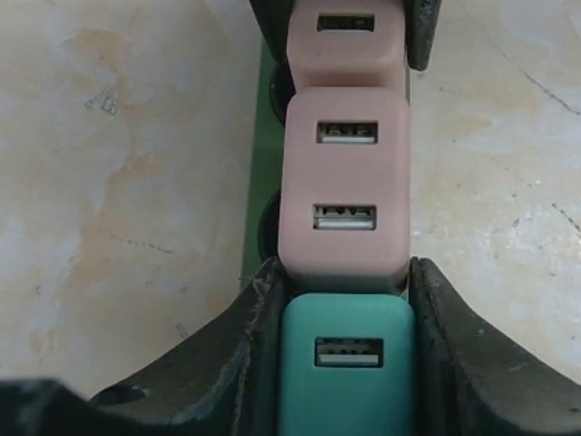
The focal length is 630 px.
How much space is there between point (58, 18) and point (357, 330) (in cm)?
18.8

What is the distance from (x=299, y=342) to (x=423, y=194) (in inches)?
4.11

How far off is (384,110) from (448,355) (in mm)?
56

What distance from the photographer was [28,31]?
24.1 centimetres

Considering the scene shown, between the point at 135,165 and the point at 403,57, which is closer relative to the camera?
the point at 403,57

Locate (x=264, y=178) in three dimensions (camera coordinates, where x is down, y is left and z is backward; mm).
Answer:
(-11, 7, -175)

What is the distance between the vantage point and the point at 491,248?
19.7 cm

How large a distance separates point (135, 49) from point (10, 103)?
48mm

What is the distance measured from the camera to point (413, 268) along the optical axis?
0.446 feet

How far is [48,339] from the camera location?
0.20 metres

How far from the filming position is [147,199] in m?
0.21

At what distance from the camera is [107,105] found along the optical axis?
0.23 m

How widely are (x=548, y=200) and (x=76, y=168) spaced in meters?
0.16

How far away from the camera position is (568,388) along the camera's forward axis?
0.07 meters

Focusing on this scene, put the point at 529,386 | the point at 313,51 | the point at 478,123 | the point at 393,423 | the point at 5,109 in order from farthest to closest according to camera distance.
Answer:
1. the point at 5,109
2. the point at 478,123
3. the point at 313,51
4. the point at 393,423
5. the point at 529,386

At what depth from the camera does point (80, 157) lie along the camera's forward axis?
22.2 cm

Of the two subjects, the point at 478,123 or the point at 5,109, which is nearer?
the point at 478,123

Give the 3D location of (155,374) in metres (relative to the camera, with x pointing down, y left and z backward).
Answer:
(0.021, 0.018, -0.086)

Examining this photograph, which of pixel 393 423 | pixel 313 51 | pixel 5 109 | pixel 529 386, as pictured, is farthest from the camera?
pixel 5 109

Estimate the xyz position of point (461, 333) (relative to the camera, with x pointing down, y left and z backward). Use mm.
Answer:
(18, -27, -97)

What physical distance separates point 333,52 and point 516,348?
0.235 feet

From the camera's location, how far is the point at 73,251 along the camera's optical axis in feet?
0.69
